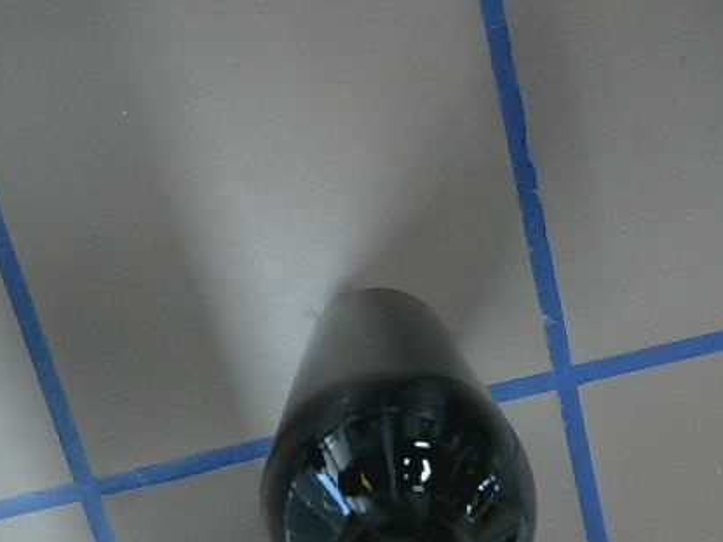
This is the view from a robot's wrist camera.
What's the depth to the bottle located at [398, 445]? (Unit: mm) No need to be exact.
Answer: 190 mm
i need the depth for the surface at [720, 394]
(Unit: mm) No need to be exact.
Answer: 383 mm
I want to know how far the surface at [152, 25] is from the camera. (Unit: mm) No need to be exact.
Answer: 354 mm
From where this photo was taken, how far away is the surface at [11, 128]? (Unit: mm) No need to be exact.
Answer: 363 mm
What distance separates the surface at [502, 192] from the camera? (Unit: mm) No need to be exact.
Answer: 366 mm
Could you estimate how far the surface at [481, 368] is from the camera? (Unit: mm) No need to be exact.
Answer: 382 mm
